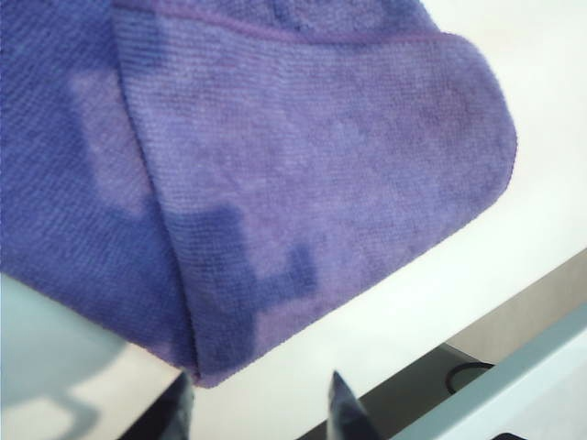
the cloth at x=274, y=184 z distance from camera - 15.9 cm
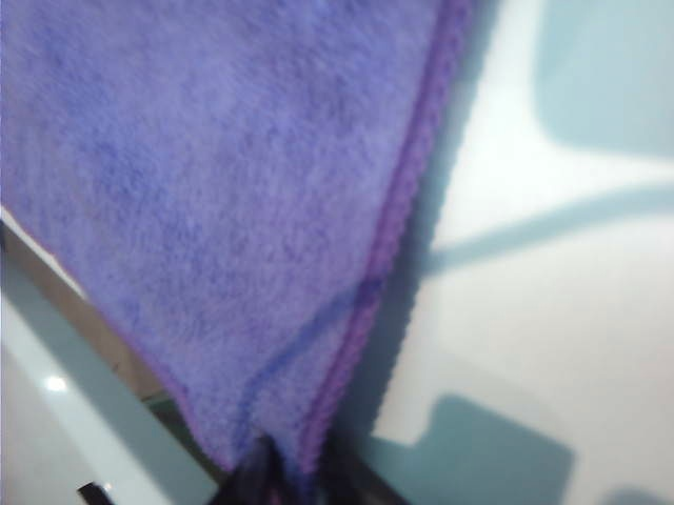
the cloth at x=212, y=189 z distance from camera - 10.5 cm
